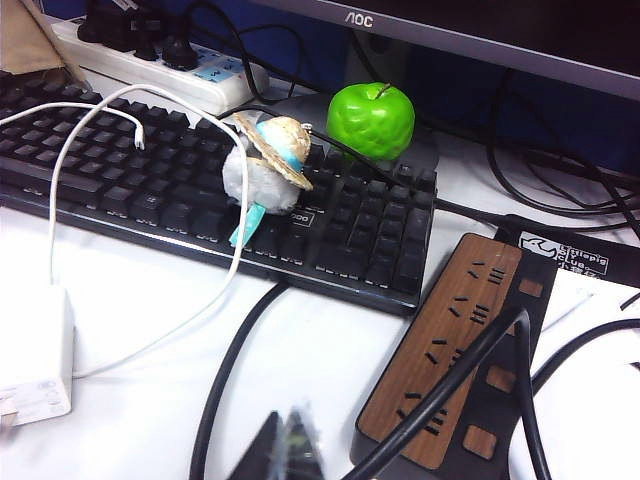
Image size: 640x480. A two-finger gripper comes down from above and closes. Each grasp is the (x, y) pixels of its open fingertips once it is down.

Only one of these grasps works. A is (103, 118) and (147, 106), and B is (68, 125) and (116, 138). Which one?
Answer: B

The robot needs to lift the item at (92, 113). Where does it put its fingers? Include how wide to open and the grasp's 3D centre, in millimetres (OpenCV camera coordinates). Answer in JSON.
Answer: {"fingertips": [[70, 125], [117, 135]], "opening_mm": 40, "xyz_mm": [-190, -89, 374]}

